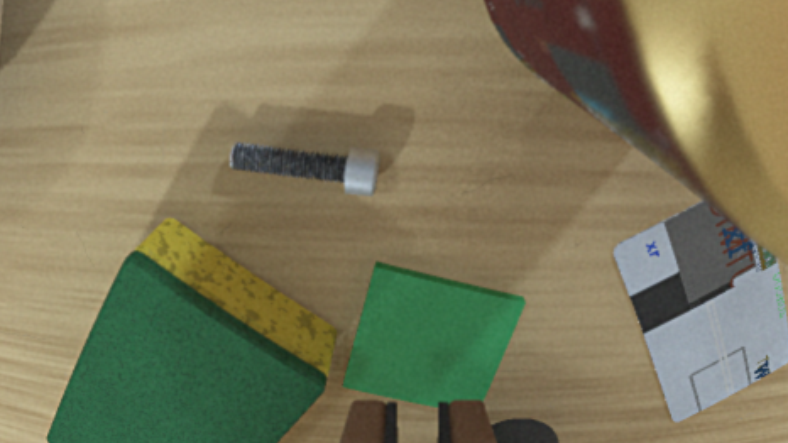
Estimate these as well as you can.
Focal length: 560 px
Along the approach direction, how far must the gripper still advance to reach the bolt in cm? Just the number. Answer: 3.8
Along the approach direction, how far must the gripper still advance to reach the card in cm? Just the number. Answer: 4.6
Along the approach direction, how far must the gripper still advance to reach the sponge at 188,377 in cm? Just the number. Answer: 1.8
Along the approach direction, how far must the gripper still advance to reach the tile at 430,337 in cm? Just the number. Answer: 4.4
